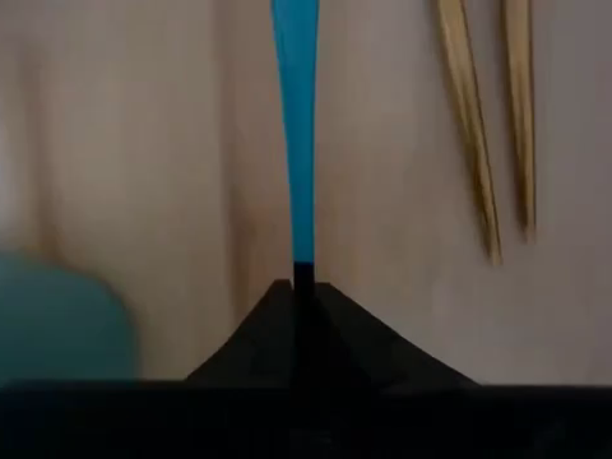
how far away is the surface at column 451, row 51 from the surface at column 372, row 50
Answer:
around 2.4 centimetres
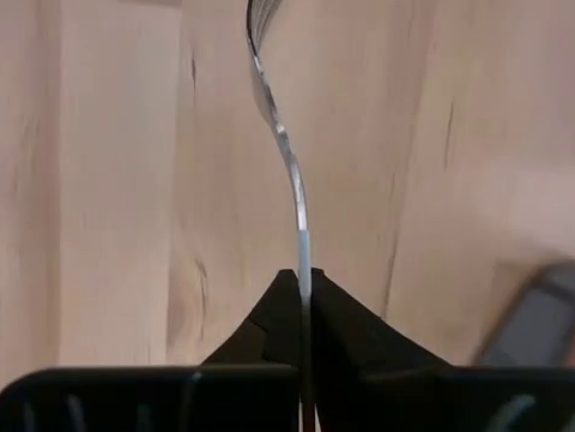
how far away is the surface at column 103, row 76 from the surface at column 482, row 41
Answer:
around 14.1 centimetres
